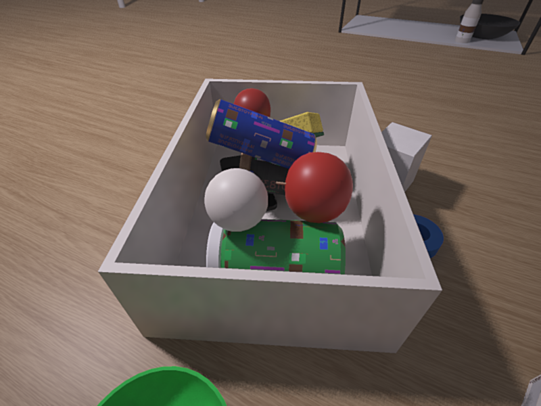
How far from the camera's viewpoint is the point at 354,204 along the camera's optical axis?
458 millimetres

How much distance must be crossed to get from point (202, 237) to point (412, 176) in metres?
0.333

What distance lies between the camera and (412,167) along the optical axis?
43.3cm

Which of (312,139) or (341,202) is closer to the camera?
(341,202)

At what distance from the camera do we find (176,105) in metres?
0.703

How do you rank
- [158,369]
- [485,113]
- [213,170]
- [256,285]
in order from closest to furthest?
[256,285]
[158,369]
[213,170]
[485,113]

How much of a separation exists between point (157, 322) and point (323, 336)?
0.159 m

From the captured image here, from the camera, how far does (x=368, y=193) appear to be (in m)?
0.399

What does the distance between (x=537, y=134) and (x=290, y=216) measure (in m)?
0.554

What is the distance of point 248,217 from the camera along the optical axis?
28.2cm

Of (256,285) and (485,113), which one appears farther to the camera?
(485,113)

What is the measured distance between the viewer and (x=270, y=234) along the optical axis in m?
0.312

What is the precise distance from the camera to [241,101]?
439mm

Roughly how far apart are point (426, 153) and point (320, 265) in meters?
0.384

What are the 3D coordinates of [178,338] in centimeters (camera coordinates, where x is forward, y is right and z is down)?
(31.5, -9.6, 14.1)

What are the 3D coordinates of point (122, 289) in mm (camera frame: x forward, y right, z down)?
(251, -122, 71)

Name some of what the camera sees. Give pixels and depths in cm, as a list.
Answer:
- ball (236, 199): 27.4 cm
- jar (279, 247): 30.5 cm
- can (257, 134): 36.0 cm

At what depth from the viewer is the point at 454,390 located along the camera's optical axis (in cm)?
28.1
